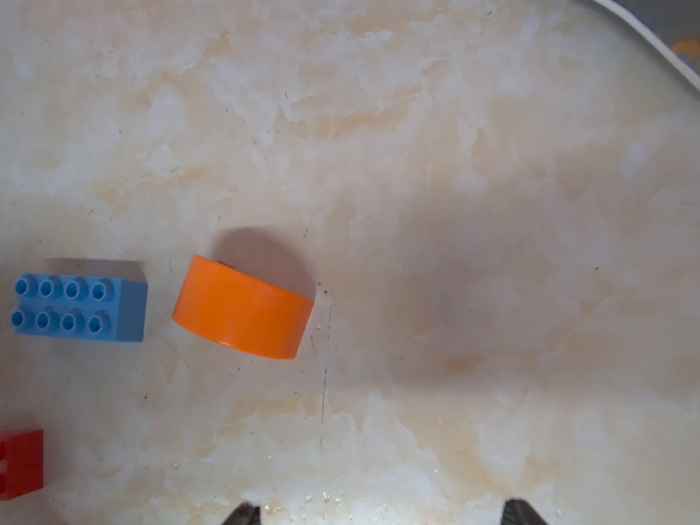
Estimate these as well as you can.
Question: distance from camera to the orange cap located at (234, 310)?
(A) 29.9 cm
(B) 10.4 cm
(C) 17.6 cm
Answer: (C)

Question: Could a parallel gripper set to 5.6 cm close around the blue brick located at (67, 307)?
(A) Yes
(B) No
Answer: (A)

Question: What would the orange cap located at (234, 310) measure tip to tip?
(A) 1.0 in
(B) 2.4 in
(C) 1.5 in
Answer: (B)

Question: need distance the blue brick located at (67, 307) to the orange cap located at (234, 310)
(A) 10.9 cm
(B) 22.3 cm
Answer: (A)

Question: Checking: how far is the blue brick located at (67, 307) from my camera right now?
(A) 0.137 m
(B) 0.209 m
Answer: (B)

